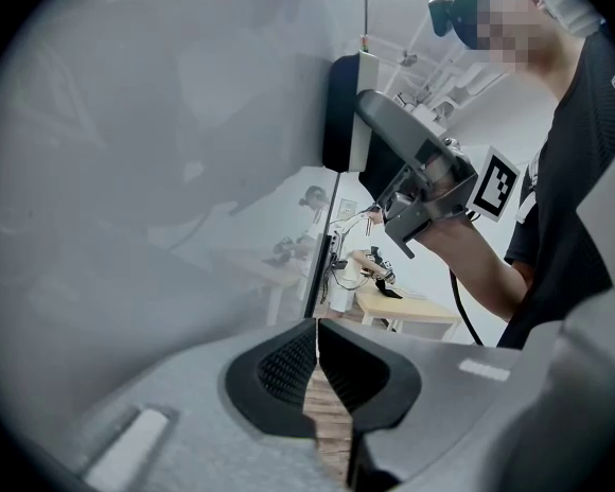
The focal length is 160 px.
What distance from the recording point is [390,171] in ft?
0.531

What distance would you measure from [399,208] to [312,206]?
0.101 m

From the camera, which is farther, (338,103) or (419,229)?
(419,229)

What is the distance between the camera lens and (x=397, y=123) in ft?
0.317

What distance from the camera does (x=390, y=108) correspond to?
0.300 ft

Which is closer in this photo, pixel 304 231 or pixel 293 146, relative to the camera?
pixel 293 146

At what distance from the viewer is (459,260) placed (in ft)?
0.496

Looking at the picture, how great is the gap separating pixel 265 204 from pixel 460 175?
16.6 centimetres

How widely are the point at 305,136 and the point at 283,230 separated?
0.258ft

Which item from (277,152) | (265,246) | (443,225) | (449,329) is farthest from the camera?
(449,329)

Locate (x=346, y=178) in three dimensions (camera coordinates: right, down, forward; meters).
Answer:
(0.991, -1.751, 3.880)

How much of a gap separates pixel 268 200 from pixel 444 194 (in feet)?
0.495

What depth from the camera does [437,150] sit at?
9.7 centimetres

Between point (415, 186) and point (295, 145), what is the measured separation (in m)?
0.131

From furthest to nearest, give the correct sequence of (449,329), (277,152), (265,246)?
(449,329)
(265,246)
(277,152)

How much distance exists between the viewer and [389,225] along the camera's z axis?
16.8cm

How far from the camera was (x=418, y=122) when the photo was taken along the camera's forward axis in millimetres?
90

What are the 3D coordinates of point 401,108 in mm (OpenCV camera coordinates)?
(71, -107, 88)

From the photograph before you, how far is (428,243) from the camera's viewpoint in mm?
162

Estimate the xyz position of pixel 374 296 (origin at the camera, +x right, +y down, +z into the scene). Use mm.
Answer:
(599, 456, 1331)

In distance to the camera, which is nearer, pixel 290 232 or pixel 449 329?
pixel 290 232

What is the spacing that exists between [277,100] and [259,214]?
6.2 centimetres

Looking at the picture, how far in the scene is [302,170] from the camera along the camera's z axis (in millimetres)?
129
